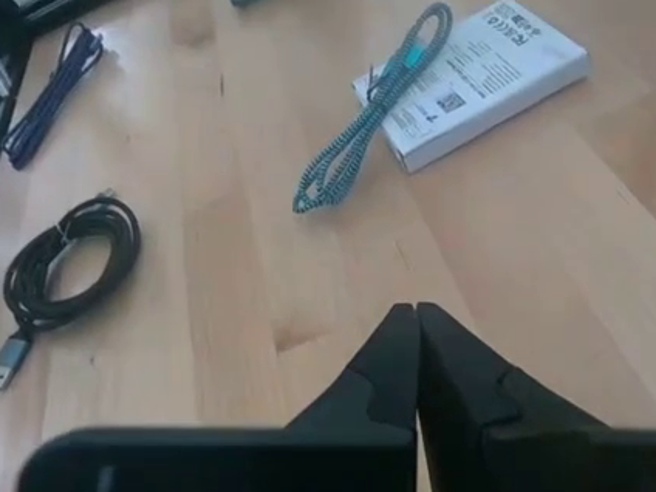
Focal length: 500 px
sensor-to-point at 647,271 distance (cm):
20.2
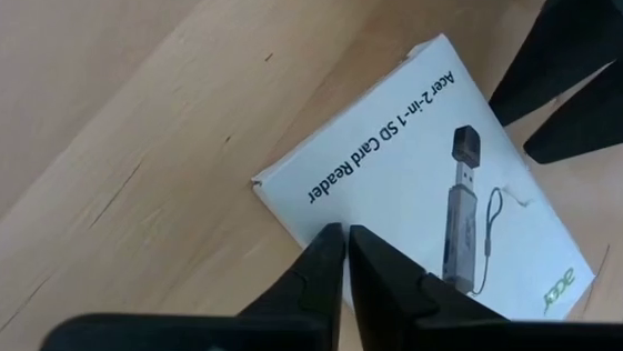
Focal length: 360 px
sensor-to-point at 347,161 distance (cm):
9.8
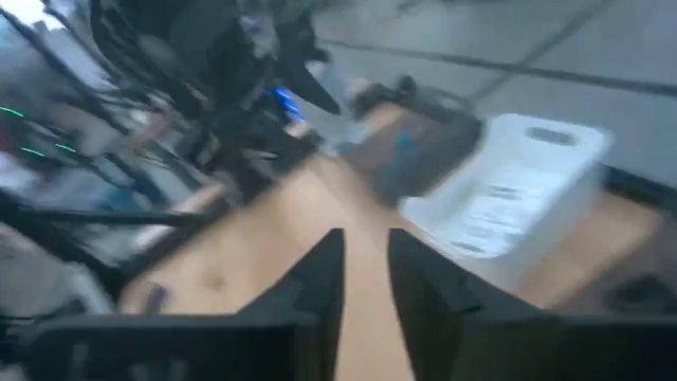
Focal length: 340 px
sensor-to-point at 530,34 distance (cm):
233.0
